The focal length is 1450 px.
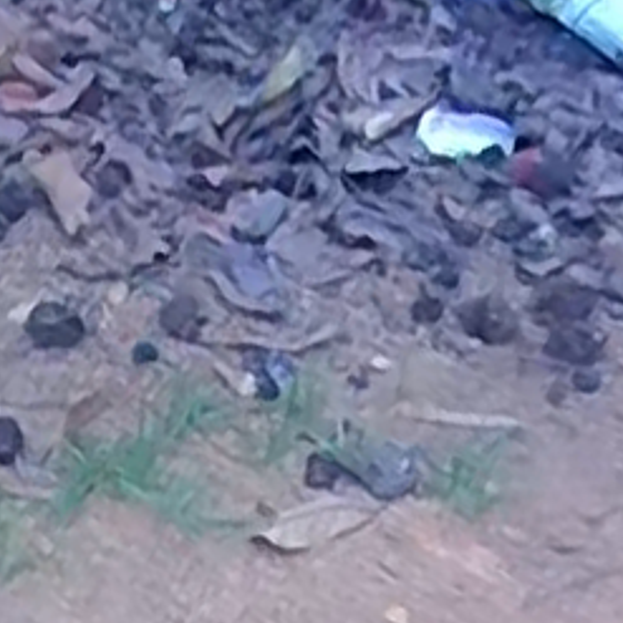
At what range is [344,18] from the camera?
162.9 centimetres

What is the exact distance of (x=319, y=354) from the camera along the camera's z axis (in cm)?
106.1

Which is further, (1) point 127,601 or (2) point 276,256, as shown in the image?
(2) point 276,256

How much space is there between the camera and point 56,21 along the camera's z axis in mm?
1537

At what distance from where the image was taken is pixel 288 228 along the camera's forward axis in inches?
47.40

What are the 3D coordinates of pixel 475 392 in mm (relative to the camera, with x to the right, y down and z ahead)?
(115, 57, 1020)

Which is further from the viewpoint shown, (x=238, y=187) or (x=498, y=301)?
(x=238, y=187)

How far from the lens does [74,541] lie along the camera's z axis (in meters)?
0.821

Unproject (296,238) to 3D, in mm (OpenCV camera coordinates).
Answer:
(-13, -59, 1194)

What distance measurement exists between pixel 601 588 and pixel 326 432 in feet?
0.667

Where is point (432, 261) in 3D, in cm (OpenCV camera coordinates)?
(9.8, -4.0, 119.7)

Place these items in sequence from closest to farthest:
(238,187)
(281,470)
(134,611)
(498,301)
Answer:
(134,611), (281,470), (498,301), (238,187)

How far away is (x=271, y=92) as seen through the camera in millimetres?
1345

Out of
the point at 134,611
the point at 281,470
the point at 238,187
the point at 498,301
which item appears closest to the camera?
the point at 134,611

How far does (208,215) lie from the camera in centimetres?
120.8

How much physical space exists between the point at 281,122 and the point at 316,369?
36.7 cm

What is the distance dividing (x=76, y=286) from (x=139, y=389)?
0.140m

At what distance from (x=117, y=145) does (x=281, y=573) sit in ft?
1.933

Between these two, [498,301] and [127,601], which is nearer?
[127,601]

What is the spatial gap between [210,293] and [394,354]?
0.497 feet

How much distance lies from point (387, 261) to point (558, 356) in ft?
0.644

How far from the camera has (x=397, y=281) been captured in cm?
117.2

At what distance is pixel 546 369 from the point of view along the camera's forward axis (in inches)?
40.88
